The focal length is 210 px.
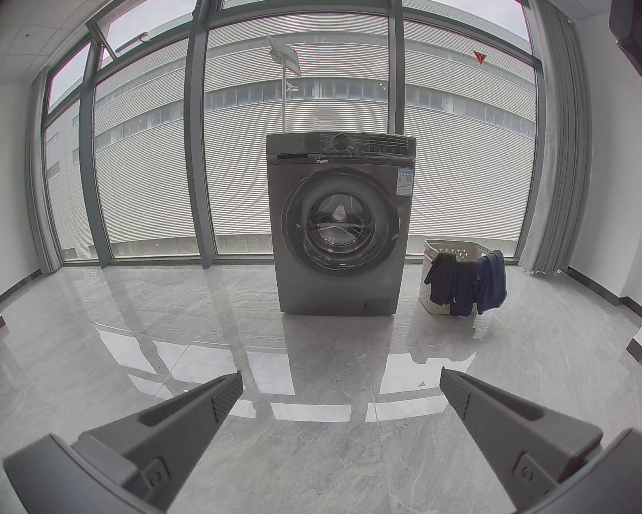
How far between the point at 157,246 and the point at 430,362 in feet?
7.724

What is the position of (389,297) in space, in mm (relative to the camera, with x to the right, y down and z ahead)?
(333, 198, 979)

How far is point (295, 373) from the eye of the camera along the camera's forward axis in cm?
72.3

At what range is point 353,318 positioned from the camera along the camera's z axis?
3.374 ft

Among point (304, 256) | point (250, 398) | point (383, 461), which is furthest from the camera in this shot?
point (304, 256)

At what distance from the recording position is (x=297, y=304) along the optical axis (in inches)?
40.58

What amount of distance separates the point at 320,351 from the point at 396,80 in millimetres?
1698

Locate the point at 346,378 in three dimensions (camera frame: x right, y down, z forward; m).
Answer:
(0.090, 0.442, 0.696)

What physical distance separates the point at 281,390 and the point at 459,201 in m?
1.845

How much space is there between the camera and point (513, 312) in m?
0.951

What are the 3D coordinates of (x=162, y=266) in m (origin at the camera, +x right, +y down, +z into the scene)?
(-1.505, 0.074, 1.742)

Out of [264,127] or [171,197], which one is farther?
[171,197]

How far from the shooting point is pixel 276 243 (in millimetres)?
923

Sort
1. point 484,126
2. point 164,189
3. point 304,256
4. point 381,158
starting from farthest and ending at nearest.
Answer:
point 164,189 > point 484,126 > point 304,256 > point 381,158

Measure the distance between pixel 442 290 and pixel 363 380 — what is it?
539 millimetres

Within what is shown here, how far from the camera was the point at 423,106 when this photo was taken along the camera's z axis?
1.293 metres

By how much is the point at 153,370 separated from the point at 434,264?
133.2 centimetres

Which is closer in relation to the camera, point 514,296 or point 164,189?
point 514,296

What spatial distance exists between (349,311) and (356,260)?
0.278 meters

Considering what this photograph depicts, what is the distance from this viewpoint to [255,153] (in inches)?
58.51

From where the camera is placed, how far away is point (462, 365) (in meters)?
0.683

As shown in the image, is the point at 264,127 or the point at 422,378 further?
the point at 264,127

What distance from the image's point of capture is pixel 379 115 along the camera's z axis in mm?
1330
